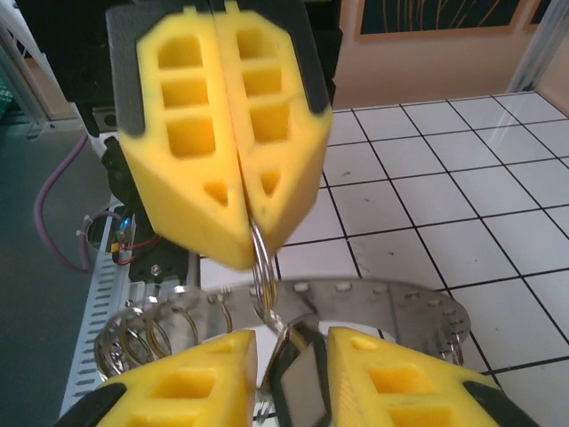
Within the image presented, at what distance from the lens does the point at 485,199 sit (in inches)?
20.78

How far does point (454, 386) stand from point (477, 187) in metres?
0.561

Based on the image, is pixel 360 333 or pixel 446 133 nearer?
pixel 360 333

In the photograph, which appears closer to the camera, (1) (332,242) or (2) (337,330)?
(2) (337,330)

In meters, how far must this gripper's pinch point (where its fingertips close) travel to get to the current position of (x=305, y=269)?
0.357

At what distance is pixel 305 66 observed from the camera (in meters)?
0.090

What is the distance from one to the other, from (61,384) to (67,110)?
0.520 metres

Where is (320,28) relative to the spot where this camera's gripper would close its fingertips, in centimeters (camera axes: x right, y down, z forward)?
(1.2, -10.7, 4.1)

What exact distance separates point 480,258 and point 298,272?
0.789ft

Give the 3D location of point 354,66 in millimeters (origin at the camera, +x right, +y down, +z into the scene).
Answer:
(141, -303, 703)

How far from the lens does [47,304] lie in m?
0.417

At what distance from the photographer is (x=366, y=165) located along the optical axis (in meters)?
0.579

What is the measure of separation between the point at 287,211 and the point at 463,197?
525 mm

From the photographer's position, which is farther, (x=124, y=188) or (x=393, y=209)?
(x=393, y=209)

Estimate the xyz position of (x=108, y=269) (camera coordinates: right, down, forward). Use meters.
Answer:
(-0.227, 0.067, 0.449)

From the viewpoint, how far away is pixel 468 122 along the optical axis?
2.173 feet

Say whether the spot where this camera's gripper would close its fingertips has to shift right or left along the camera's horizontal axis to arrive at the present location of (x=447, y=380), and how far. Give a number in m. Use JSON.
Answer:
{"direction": "right", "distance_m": 0.028}

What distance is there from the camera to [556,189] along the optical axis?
54.0 centimetres

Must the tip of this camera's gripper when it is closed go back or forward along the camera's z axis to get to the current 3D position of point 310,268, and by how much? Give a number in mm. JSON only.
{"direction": "forward", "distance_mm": 357}

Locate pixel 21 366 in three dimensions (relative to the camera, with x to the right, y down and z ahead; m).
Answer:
(-0.280, 0.158, 0.370)

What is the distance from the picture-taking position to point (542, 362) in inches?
14.56

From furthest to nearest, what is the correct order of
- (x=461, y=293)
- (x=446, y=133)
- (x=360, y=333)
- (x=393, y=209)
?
(x=446, y=133) > (x=393, y=209) > (x=461, y=293) > (x=360, y=333)

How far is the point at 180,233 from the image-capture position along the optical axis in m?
0.088

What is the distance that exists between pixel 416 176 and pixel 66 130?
630 mm

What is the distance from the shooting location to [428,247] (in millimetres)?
470

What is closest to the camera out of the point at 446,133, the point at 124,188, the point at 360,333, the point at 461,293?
the point at 360,333

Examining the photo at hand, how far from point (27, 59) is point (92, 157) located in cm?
20.5
